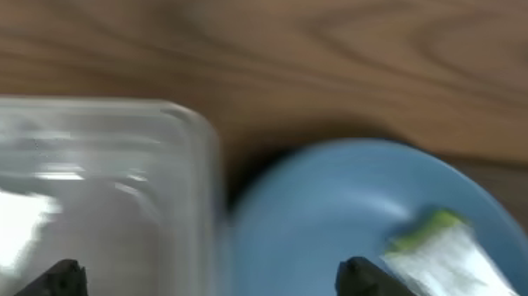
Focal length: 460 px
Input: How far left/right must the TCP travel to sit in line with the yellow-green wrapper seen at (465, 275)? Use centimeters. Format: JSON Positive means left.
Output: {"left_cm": -14.2}
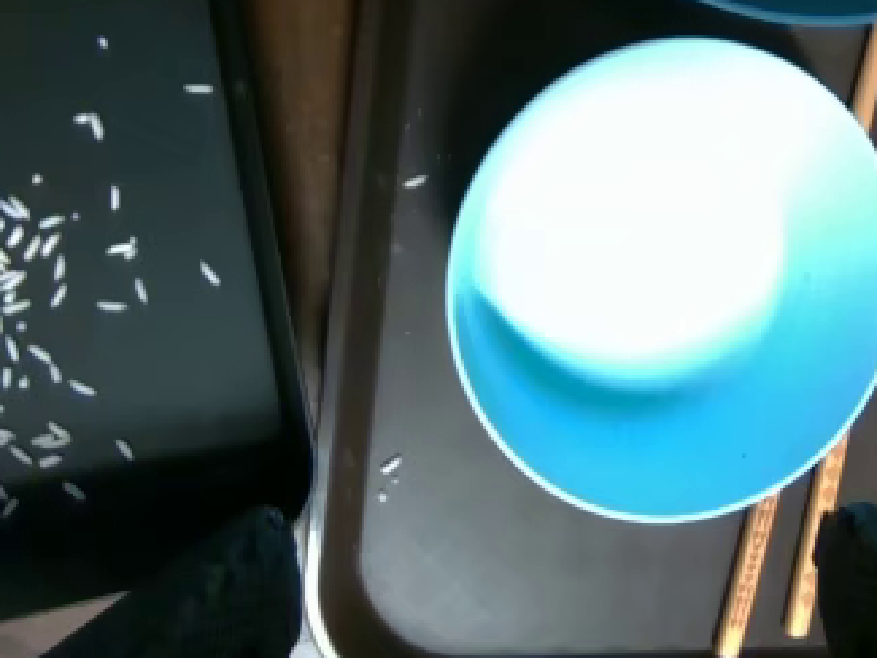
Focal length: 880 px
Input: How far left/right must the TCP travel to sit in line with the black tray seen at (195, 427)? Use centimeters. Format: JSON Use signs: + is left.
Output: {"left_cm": 9.5}
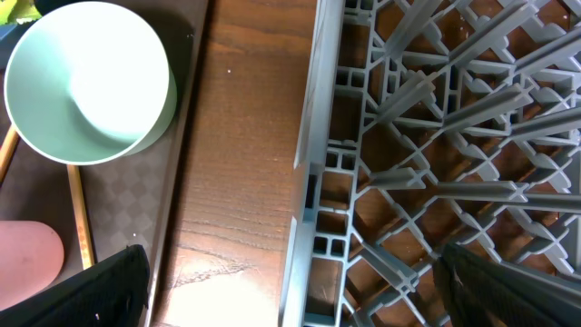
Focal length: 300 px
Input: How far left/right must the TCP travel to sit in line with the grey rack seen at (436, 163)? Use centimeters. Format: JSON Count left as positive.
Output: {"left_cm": -12.3}
